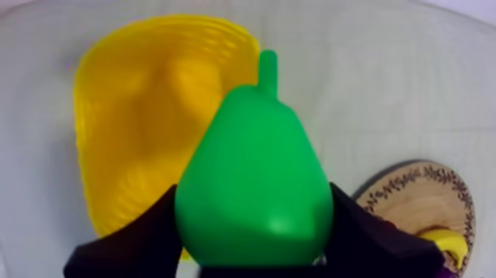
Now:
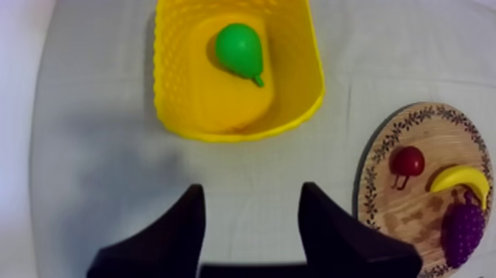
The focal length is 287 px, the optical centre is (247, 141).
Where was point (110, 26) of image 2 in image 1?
[47, 74]
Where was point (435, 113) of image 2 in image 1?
[421, 175]
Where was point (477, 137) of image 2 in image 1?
[465, 195]
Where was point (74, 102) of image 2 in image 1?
[22, 164]
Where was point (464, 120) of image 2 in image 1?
[453, 178]
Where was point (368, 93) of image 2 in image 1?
[345, 156]
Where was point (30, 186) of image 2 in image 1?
out of view
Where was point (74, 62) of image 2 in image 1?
[16, 117]
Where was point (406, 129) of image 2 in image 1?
[384, 197]
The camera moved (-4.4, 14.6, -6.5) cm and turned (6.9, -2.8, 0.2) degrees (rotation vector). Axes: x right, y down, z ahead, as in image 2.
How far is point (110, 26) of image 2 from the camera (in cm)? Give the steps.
Same point in image 1: (47, 74)
Lens distortion: too large to triangulate
Depth ≈ 43.7 cm
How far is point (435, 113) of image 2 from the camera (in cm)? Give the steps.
Same point in image 1: (421, 175)
Lens distortion: too large to triangulate
Depth ≈ 42.6 cm
